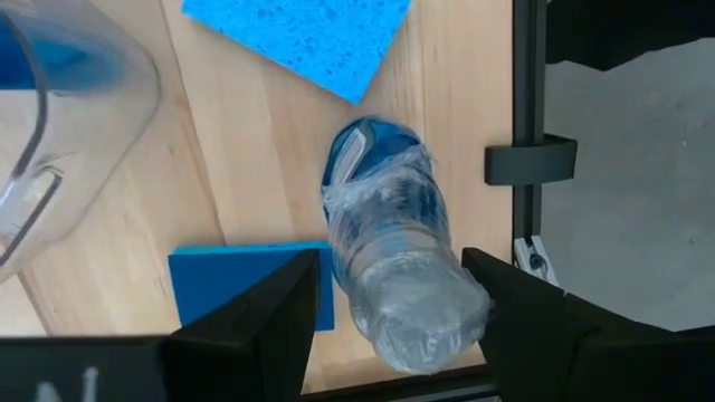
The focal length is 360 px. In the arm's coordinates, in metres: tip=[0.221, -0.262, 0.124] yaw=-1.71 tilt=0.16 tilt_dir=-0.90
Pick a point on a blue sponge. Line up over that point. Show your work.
Blue sponge: pixel (324, 37)
Going straight down, the gripper lands at: (394, 267)
Offset right in the picture ≈ -0.017 m
Offset up in the picture ≈ 0.087 m
Picture right, in the arm's axes = (cos(yaw), sin(yaw)) = (cos(-1.71), sin(-1.71)) = (-0.139, -0.990)
Picture up, in the arm's axes = (-sin(yaw), cos(yaw)) = (0.990, -0.139)
Move = offset right · picture right + offset up · picture up = -0.017 · (-0.139, -0.990) + 0.087 · (0.990, -0.139) = (0.088, 0.005) m
New position = tip + move = (0.221, -0.262) + (0.088, 0.005) = (0.309, -0.257) m
Length of the move = √(0.088² + 0.005²) = 0.088 m
Lined up before moving (within 0.02 m)? 0.088 ≥ 0.02, so no
